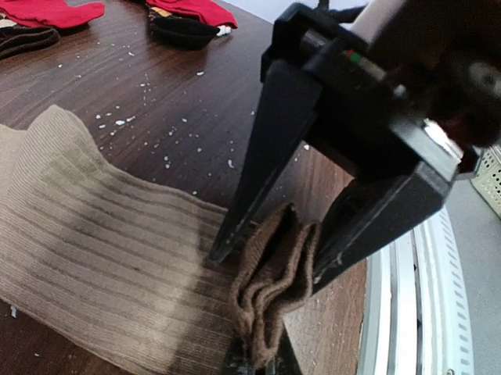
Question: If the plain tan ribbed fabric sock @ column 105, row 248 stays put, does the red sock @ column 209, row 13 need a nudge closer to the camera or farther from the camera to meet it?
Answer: Closer

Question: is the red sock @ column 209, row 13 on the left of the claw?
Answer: Yes

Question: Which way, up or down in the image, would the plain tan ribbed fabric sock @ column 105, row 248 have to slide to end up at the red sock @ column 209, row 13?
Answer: Up

